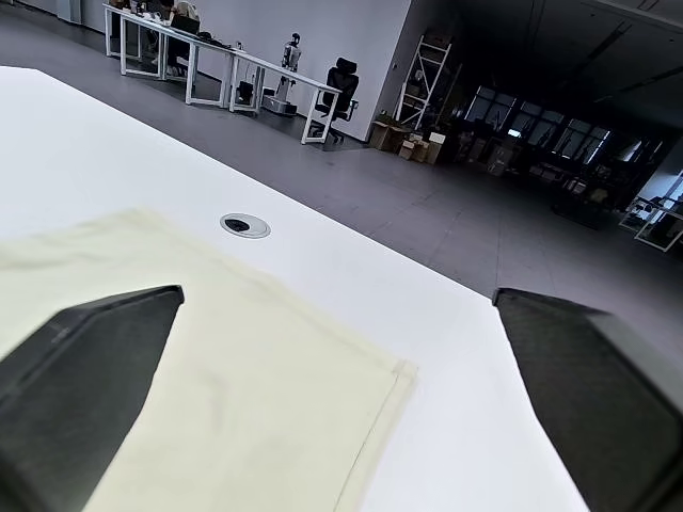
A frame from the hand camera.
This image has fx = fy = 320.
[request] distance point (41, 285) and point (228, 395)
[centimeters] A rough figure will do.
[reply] 16cm
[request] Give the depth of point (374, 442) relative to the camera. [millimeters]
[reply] 204mm
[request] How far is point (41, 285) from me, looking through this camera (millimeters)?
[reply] 228mm
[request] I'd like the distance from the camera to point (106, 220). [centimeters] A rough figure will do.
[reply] 31cm
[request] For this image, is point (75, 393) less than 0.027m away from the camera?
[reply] no
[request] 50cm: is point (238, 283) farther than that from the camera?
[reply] no
